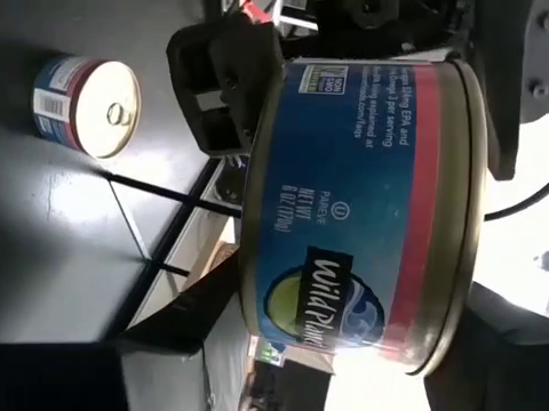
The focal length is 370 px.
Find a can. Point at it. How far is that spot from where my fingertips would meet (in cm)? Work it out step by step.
Where the fingertips would meet: pixel (333, 266), depth ≈ 10.9 cm
Can: pixel (86, 97), depth ≈ 28.8 cm
Ahead = object depth − fingertip depth = 28.8 − 10.9 = 17.9 cm
Right of the fingertips ≈ -17.5 cm
Down from the fingertips ≈ -10.1 cm
Total distance = √(ahead² + right² + down²) = √(17.9² + (-17.5)² + (-10.1)²) = 27.0 cm
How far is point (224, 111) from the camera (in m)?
0.186
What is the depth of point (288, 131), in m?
0.075
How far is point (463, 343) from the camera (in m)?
0.069
